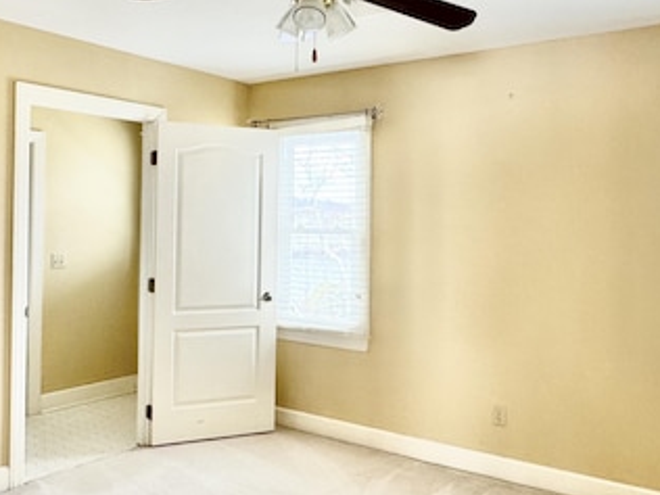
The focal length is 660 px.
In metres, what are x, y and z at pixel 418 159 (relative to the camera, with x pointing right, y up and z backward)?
(0.56, 0.55, -4.14)

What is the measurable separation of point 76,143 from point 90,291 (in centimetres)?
123

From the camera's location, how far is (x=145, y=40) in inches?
153

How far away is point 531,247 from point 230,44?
2114 millimetres

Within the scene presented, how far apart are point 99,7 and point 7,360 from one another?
6.33 ft

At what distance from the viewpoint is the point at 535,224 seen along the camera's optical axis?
3695 millimetres

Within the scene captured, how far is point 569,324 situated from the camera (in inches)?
141

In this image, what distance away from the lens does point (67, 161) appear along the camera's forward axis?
17.4 feet

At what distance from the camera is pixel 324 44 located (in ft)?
13.0

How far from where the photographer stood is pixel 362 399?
437 cm

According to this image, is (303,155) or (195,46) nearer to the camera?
(195,46)

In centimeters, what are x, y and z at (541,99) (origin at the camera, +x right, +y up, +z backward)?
(119, 83, -368)

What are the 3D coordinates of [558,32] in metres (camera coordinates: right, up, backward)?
(1.23, 1.15, -3.54)

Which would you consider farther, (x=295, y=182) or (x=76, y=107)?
(x=295, y=182)

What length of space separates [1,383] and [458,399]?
261 cm

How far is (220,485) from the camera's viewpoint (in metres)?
3.62

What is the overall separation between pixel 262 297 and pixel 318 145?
114 cm

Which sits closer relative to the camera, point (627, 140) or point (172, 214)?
point (627, 140)

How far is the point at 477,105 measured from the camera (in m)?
3.91

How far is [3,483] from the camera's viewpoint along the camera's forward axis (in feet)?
11.6

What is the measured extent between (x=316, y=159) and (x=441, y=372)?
1712 millimetres
